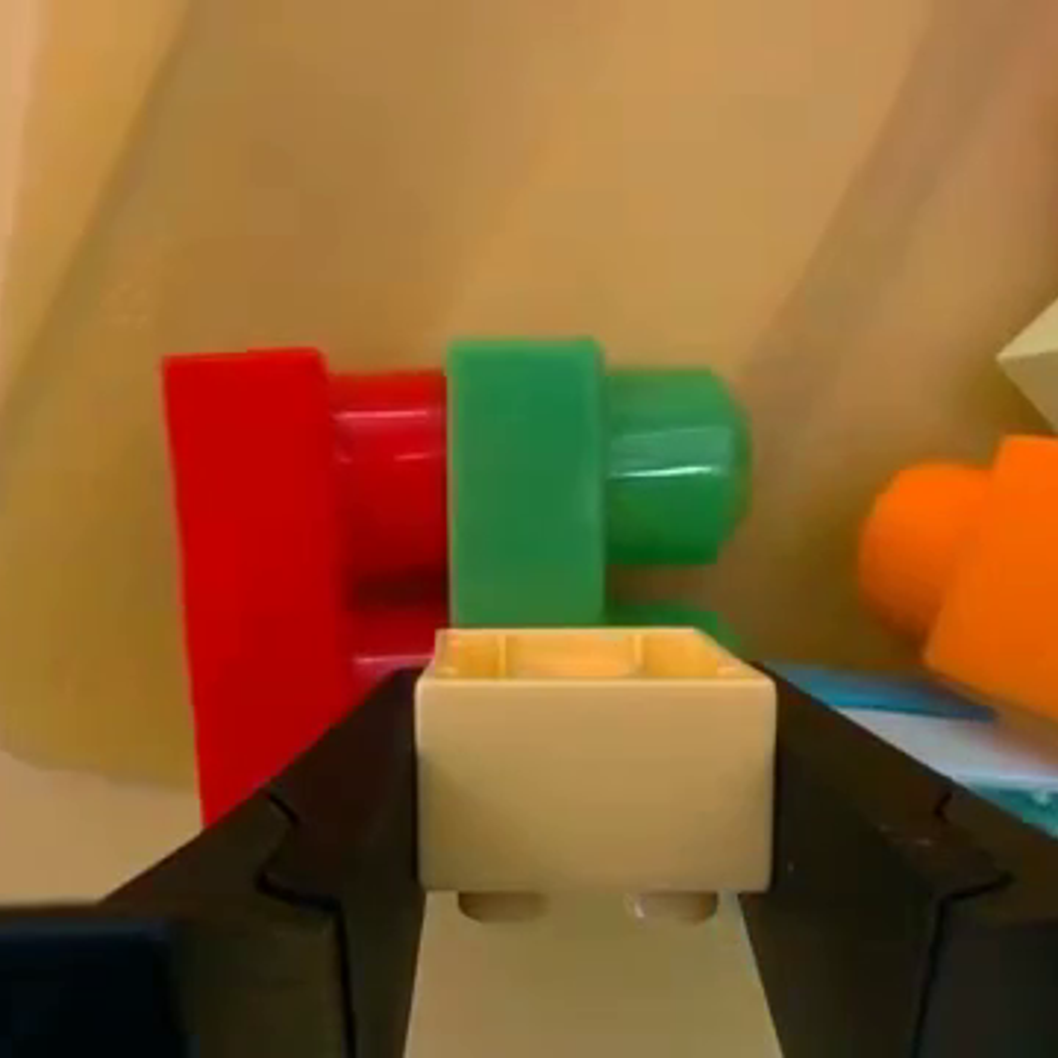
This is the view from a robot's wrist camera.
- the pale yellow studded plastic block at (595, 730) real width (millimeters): 32
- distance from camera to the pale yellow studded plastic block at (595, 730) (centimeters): 8.5
